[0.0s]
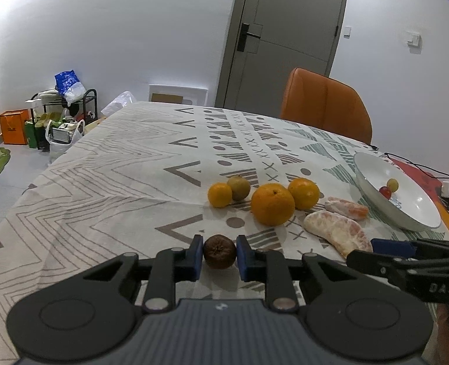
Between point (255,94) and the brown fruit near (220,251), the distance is 168 cm.
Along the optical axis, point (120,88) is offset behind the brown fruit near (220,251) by 136 cm.
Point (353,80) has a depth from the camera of 123 cm.
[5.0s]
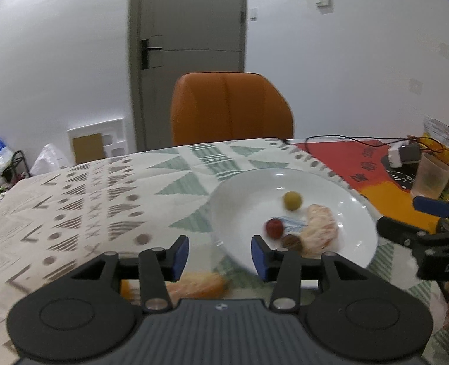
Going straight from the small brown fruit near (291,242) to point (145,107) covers 153 cm.
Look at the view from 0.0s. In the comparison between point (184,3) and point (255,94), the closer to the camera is point (184,3).
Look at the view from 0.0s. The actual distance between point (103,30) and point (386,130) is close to 206 cm.
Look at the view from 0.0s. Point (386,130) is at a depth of 97 cm.
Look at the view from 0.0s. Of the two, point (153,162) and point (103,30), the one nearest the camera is point (153,162).
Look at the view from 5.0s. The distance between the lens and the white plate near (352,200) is 26 cm.
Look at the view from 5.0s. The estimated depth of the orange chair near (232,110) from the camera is 76 cm.
